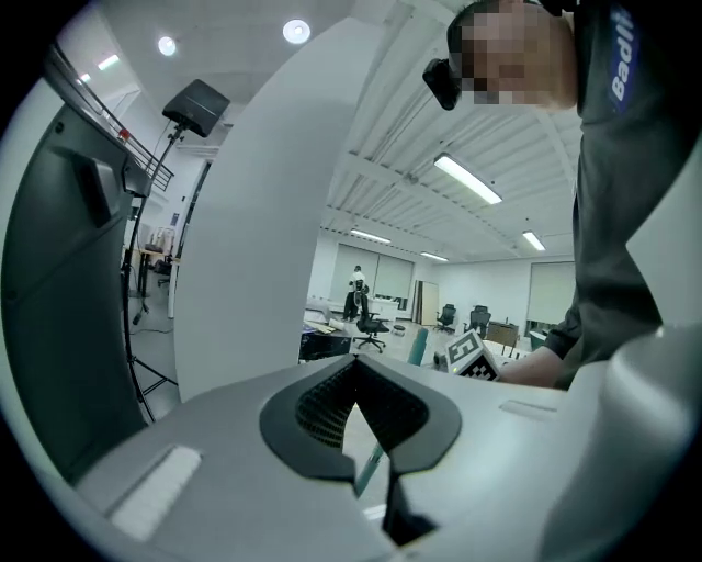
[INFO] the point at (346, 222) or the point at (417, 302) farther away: The point at (417, 302)
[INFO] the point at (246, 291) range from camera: 0.243 meters
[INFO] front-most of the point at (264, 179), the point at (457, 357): The point at (457, 357)
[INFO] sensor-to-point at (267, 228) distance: 0.253 meters
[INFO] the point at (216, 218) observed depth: 0.225 meters
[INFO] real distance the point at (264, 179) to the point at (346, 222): 4.146 meters
